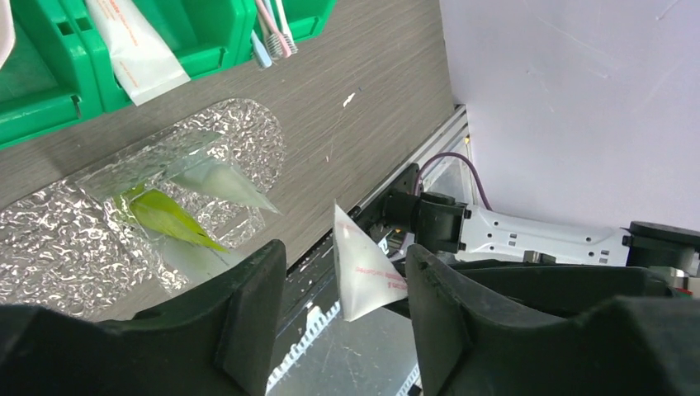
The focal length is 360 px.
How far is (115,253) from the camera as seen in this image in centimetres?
32.1

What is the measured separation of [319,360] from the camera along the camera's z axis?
0.563 metres

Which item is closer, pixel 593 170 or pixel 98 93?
pixel 98 93

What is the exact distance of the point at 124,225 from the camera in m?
0.252

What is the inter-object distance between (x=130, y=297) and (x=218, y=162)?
0.627 feet

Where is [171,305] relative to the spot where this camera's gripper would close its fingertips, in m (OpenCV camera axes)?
(-0.037, 0.005, -0.072)

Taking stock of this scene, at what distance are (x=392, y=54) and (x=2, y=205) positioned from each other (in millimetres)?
495

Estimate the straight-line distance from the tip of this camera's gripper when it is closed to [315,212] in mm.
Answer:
353

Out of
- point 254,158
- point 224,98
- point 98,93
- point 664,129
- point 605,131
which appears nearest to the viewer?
point 98,93

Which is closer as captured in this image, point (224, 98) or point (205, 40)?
point (205, 40)

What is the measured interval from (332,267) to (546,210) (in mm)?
533

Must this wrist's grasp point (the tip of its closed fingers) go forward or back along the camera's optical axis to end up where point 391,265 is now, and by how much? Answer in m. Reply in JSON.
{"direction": "forward", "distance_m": 0.038}

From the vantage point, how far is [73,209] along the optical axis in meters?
0.292

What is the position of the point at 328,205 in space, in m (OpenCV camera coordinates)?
(-0.031, 0.008, 0.514)

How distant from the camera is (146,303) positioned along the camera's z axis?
353mm

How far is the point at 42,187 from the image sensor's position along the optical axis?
27.5 centimetres

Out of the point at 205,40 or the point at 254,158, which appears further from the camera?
the point at 254,158

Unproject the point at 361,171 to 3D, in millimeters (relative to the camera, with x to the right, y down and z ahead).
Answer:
(18, -45, 553)

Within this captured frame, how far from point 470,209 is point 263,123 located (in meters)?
0.303

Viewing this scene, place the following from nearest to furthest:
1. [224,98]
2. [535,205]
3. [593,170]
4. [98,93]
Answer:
[98,93], [224,98], [593,170], [535,205]

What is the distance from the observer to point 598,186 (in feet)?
2.243

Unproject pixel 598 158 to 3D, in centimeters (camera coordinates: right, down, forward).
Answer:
(45.9, -7.7, 65.1)

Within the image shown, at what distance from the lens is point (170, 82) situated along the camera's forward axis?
0.918 feet

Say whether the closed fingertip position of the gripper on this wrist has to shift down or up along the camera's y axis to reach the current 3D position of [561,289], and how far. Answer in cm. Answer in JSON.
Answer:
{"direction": "down", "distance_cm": 2.2}

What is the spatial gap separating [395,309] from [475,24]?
2.002 ft

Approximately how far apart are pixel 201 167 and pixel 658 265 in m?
0.492

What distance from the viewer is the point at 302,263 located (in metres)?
0.500
